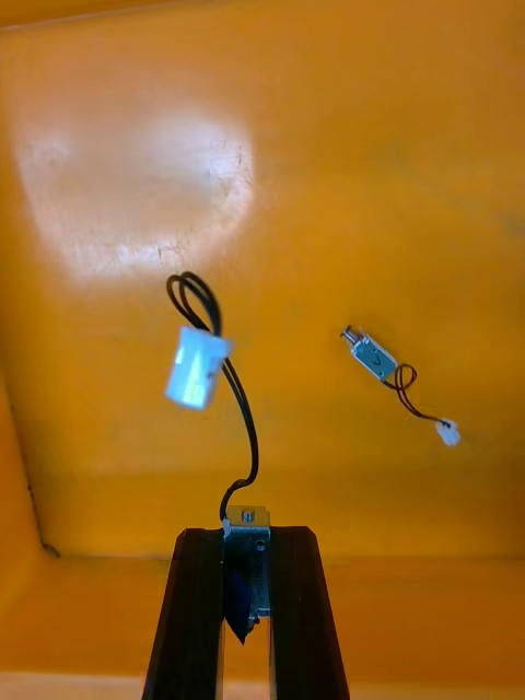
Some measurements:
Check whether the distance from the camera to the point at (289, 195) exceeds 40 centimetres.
No
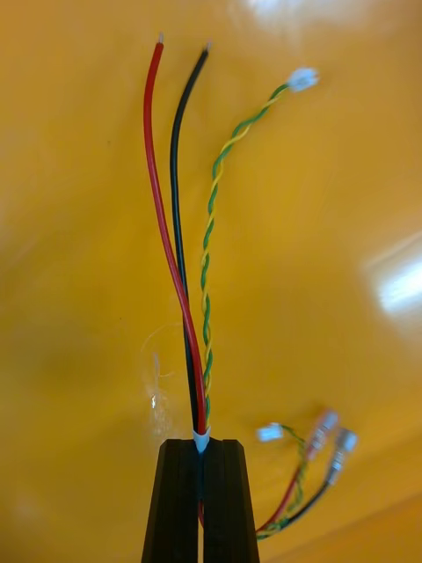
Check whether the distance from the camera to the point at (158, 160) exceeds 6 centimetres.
Yes
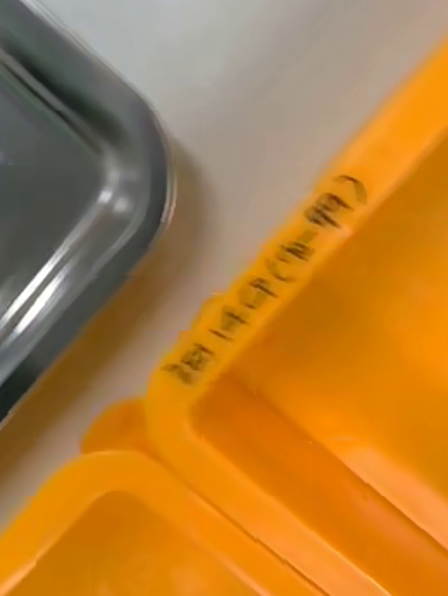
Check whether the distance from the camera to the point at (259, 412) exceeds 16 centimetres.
Yes
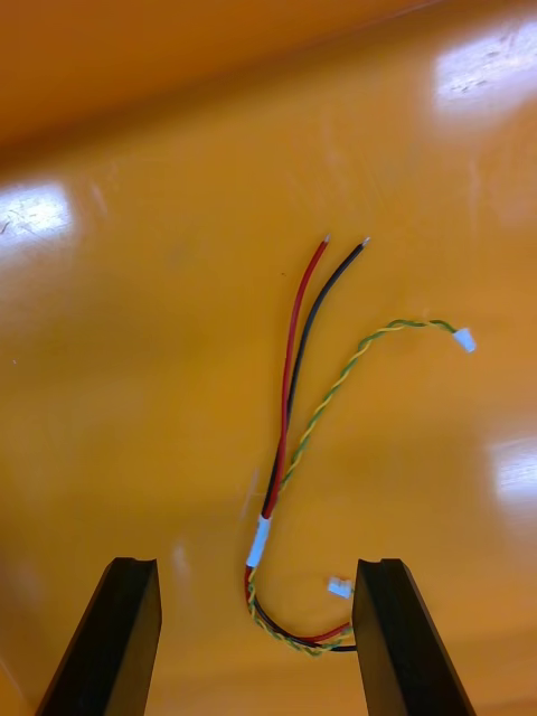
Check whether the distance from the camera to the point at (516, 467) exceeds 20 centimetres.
No
